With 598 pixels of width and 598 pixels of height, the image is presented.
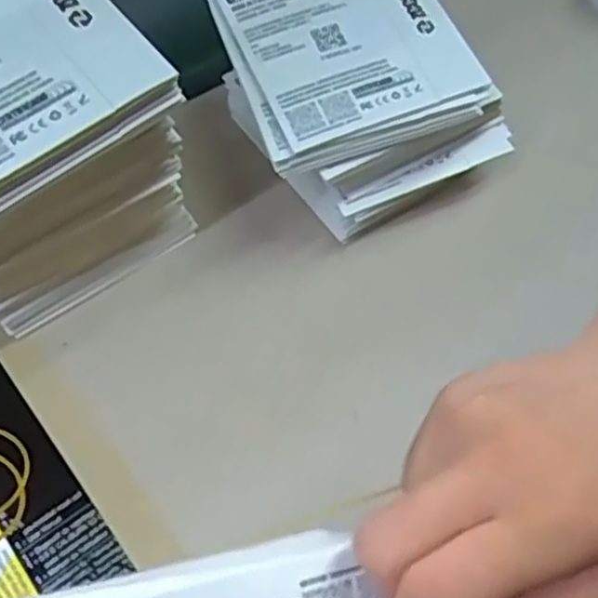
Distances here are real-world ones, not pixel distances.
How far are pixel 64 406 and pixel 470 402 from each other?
232 mm

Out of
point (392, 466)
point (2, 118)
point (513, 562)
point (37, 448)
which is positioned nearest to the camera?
point (513, 562)

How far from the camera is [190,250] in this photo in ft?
1.37

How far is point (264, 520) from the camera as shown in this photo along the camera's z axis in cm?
35.4

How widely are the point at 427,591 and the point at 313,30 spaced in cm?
30.4

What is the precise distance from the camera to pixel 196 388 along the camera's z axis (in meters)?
0.39

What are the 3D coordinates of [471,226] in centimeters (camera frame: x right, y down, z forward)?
(10.7, -4.5, 44.7)

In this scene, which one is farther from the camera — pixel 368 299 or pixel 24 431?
pixel 368 299

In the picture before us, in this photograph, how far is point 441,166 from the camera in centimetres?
41.2

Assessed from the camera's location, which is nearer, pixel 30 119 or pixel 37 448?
pixel 30 119

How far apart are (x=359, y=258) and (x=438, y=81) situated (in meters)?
0.11

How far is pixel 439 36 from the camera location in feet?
1.26

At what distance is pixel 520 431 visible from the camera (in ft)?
0.59

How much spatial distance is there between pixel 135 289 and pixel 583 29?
0.38 m

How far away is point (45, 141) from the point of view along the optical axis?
11.14 inches

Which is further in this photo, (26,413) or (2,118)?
(26,413)

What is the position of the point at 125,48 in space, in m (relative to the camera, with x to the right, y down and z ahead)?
(-0.072, -0.104, 0.302)

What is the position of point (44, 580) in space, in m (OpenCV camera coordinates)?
(-0.112, 0.124, 0.324)

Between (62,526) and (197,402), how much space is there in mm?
88

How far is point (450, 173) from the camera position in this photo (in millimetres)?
412

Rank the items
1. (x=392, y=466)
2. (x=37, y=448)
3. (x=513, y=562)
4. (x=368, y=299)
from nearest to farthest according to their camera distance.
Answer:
(x=513, y=562), (x=37, y=448), (x=392, y=466), (x=368, y=299)

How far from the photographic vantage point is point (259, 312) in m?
0.42

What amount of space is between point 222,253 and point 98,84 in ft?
0.49
